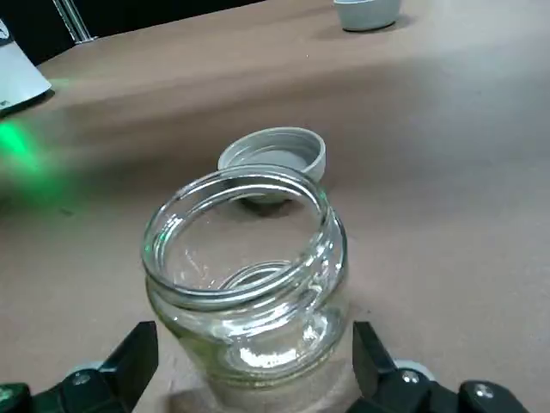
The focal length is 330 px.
I'd like to know which is nearer the camera: the point at (x=318, y=123) or the point at (x=227, y=64). Answer: The point at (x=318, y=123).
I'd like to know which is nearer the camera: the point at (x=253, y=108) or the point at (x=133, y=39). Answer: The point at (x=253, y=108).
I'd like to know which is nearer the camera: the point at (x=510, y=77) or the point at (x=288, y=305). Answer: The point at (x=288, y=305).
How long would a straight line from the point at (x=253, y=108) to the point at (x=288, y=305) be? Answer: 31.9 cm.
Give me the range from the camera to the point at (x=435, y=317). Answer: 15.6 cm.
